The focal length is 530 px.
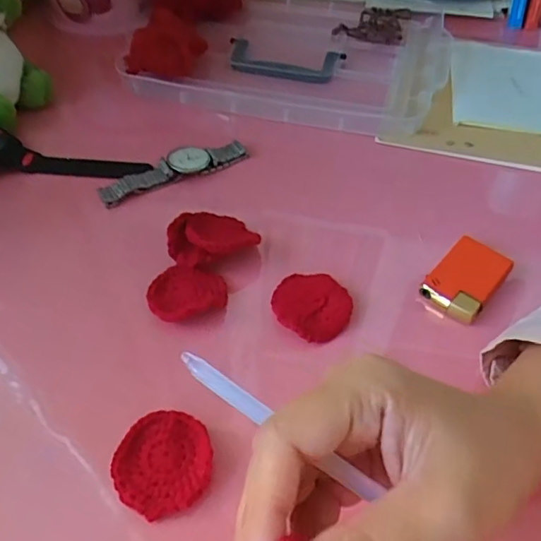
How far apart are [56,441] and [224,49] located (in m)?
0.734

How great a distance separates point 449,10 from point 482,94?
5.21 inches

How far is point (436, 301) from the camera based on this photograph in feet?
1.097

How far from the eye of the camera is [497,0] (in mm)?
568

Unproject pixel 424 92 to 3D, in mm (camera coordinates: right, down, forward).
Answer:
(135, -156, 463)

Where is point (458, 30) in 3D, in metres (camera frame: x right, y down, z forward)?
(0.197, -0.253, 0.556)

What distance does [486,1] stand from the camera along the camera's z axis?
1.862ft

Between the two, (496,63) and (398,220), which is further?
(398,220)

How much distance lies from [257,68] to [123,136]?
0.647 ft

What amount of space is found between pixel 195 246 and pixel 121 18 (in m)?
0.352

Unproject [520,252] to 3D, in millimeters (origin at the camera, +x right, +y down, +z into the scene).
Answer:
(417, -30, 881)

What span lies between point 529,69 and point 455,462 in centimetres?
45.4

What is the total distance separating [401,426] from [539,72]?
0.450 metres

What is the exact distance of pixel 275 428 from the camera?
17.0 centimetres

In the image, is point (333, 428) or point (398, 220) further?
point (398, 220)

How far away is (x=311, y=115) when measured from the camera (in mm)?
444

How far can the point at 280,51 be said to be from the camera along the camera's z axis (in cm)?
58.3

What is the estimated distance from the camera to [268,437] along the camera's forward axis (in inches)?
6.60

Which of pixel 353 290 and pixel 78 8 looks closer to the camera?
pixel 78 8

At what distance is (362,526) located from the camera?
0.528ft

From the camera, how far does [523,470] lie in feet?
0.597

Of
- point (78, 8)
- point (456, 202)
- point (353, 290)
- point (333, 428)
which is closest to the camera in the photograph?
point (333, 428)

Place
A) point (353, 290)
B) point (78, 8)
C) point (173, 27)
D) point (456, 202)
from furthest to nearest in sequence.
point (353, 290) → point (456, 202) → point (78, 8) → point (173, 27)
